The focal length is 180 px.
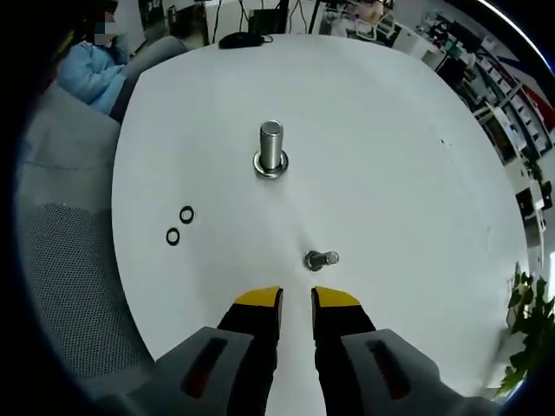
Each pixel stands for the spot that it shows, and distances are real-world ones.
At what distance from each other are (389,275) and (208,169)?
9.34 inches

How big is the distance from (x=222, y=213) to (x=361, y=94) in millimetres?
310

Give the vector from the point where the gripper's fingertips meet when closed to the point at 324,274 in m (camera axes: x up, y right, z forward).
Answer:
(-0.011, 0.020, 0.041)

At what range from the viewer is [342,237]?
18.3 cm

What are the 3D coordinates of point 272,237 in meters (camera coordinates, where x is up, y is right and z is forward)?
(-0.029, -0.019, 0.175)

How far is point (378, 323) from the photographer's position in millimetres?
155

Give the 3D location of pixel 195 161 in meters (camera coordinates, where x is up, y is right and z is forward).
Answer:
(0.054, -0.115, 0.191)

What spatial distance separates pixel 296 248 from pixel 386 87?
398 mm

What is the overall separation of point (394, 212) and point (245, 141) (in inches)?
7.91

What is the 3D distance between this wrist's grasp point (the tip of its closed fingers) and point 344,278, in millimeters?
61

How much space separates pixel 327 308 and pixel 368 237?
12.1cm

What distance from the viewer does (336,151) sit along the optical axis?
21.9cm

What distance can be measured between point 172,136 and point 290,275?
0.764 feet

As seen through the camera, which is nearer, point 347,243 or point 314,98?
point 347,243

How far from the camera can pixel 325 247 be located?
17.7 centimetres

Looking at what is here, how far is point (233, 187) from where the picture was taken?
18.6 centimetres

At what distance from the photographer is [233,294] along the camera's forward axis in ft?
0.498

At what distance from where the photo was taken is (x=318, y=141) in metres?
0.220

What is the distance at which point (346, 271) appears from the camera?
17.1 cm

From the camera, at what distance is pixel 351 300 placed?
3.53 inches

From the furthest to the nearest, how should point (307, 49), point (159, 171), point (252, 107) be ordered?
1. point (307, 49)
2. point (252, 107)
3. point (159, 171)

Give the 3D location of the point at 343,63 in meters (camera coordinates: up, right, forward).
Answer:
(0.334, 0.119, 0.318)

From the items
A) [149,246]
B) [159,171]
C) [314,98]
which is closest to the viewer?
[149,246]

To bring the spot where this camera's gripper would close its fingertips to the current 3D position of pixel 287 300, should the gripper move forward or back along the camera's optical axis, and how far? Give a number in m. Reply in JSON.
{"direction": "forward", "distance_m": 0.028}

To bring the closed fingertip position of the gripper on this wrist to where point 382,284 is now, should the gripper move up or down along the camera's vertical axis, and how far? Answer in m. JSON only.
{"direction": "down", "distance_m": 0.030}

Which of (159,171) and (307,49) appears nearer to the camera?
(159,171)

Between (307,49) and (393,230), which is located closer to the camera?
(393,230)
